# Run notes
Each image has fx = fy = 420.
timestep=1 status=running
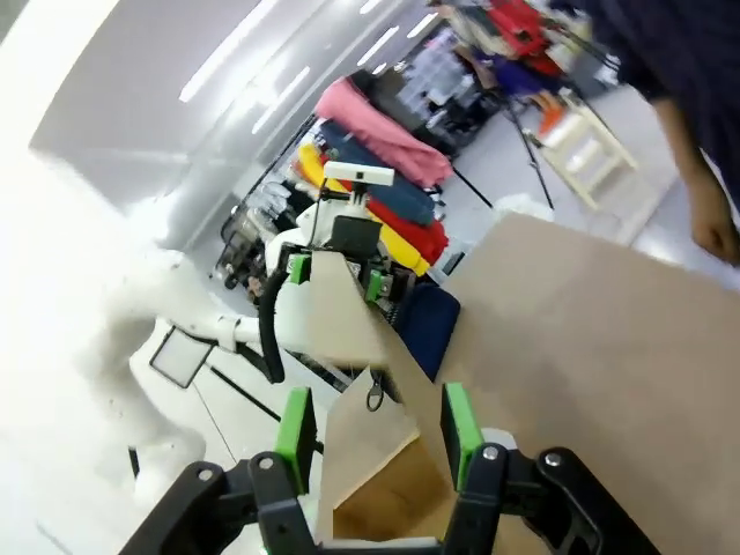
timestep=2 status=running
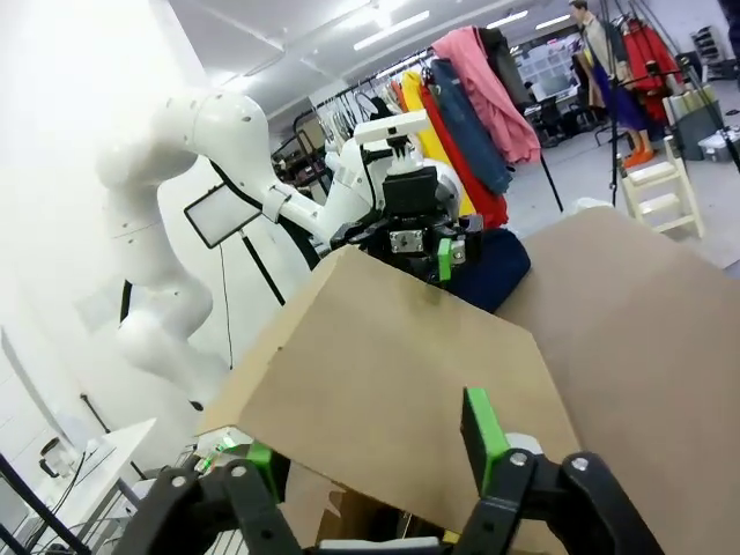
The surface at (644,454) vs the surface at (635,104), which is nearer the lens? surface at (644,454)
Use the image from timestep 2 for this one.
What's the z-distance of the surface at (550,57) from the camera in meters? 5.36
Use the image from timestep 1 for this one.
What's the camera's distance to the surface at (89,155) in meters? 2.21
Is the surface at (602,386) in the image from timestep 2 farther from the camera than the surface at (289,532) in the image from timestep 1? yes
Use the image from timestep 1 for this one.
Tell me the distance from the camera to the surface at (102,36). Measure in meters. 1.52
